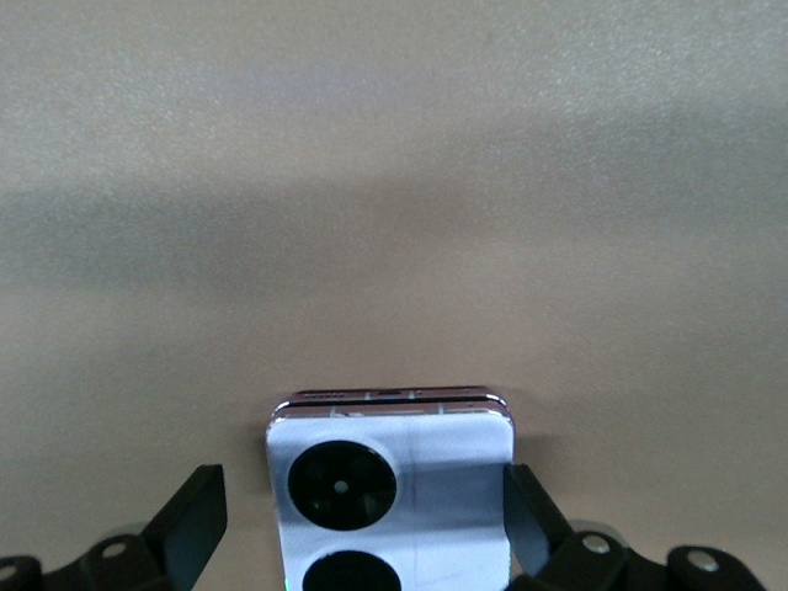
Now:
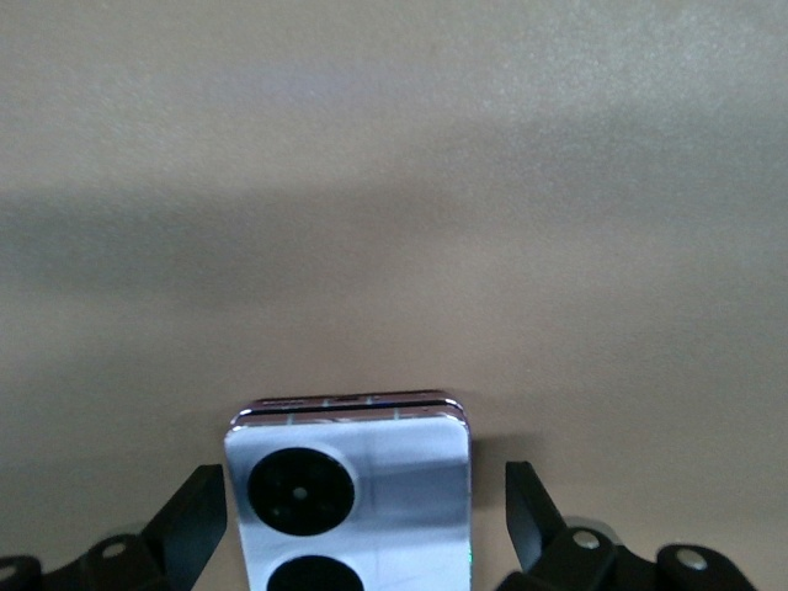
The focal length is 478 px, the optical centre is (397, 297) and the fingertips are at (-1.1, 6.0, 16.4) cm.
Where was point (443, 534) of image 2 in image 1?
[484, 533]
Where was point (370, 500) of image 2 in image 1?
[411, 495]
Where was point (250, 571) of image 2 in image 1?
[287, 565]
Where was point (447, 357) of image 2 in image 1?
[491, 354]
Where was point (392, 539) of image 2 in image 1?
[431, 536]
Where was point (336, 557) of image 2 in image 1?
[375, 553]
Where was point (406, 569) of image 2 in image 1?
[445, 567]
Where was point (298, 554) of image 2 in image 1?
[336, 549]
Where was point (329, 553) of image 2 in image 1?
[367, 548]
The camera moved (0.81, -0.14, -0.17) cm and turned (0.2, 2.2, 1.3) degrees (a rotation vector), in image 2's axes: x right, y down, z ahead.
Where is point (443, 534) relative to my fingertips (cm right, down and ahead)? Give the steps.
Same point in image 1: (484, 533)
Lens distortion: small
Corrected for the turn = (484, 533) rotated by (-0.2, -2.2, -1.3) degrees = (471, 532)
Shift in x = 471 - 443 = 28 px
Pixels from centre = 471 - 397 = 74 px
Depth = (focal length * move right - pixels from centre * move ahead) / shift = (478 * 0.81 - 74 * (-0.17)) / 28 = (387.18 - (-12.58)) / 28 = 399.76 / 28 = 14.3 cm
Right of the camera = (x - centre x) * depth / focal length = (443 - 397) * 14.3 / 478 = 1.4 cm
Down from the camera = (y - centre y) * depth / focal length = (534 - 297) * 14.3 / 478 = 7.1 cm
From the fingertips = (right, down, depth) - fingertips = (1.4, 7.1, 14.3) - (-1.1, 6.0, 16.4) = (2.5, 1.1, -2.1) cm
Would closing now pinch that exact spot? maybe
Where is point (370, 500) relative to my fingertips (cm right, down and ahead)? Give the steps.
Same point in image 1: (411, 495)
Lens distortion: small
Corrected for the turn = (411, 495) rotated by (-0.2, -2.2, -1.3) degrees = (397, 497)
Shift in x = 397 - 370 = 27 px
Pixels from centre = 397 - 397 = 0 px
Depth = (focal length * move right - pixels from centre * move ahead) / shift = (478 * 0.81 - 0 * (-0.17)) / 27 = (387.18 - 0) / 27 = 387.18 / 27 = 14.3 cm
Right of the camera = (x - centre x) * depth / focal length = (370 - 397) * 14.3 / 478 = -0.8 cm
Down from the camera = (y - centre y) * depth / focal length = (500 - 297) * 14.3 / 478 = 6.1 cm
From the fingertips = (right, down, depth) - fingertips = (-0.8, 6.1, 14.3) - (-1.1, 6.0, 16.4) = (0.3, 0.1, -2.1) cm
Would closing now pinch that exact spot? yes
